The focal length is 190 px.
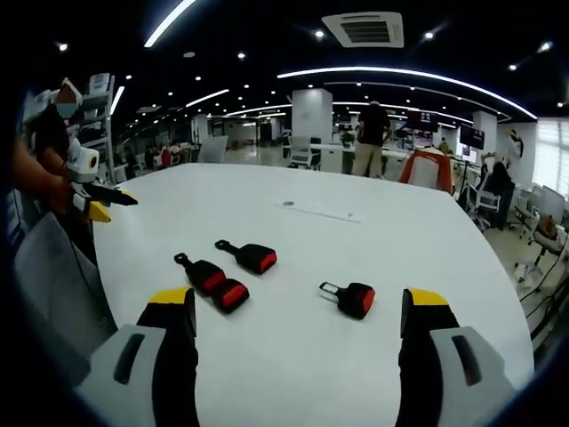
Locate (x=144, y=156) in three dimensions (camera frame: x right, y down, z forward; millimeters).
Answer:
(-4618, -1699, 4451)

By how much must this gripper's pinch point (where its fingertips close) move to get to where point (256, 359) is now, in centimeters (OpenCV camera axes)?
(-4.6, 12.5, 5.1)

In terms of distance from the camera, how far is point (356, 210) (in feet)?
2.05

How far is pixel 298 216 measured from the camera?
0.58 metres

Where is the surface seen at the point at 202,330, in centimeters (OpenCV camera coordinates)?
(-12.8, 17.4, 20.9)

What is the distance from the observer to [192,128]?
592.3 centimetres

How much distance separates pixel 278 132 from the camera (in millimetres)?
5993

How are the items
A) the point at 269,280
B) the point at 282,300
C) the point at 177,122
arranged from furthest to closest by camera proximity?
the point at 177,122
the point at 269,280
the point at 282,300

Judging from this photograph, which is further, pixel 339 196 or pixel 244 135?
pixel 244 135

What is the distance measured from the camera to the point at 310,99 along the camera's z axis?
15.031ft

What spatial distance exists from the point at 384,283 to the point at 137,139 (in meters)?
7.21

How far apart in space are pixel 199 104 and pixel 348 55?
5.28 m

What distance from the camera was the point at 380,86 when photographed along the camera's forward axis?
4.07 meters

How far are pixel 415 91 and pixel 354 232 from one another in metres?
5.79

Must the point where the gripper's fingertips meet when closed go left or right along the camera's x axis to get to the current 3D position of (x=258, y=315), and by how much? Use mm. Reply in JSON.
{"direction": "left", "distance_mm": 52}

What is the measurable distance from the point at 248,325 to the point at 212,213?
451 mm

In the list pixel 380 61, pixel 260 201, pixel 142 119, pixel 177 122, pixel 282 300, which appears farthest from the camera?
pixel 177 122

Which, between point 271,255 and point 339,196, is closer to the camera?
point 271,255

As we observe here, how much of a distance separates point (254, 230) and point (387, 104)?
652.5 centimetres

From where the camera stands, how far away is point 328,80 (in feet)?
14.17

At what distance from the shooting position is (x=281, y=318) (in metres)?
0.24

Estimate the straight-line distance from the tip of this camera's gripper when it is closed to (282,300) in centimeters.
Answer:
17.5

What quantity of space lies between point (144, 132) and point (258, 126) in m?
4.15

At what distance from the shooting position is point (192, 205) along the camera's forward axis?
0.68m

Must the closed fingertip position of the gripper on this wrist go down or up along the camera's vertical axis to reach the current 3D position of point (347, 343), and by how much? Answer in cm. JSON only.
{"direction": "down", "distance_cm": 11.6}

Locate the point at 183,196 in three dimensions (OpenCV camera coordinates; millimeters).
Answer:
(-516, -66, 803)

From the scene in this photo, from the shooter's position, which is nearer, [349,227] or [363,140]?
[349,227]
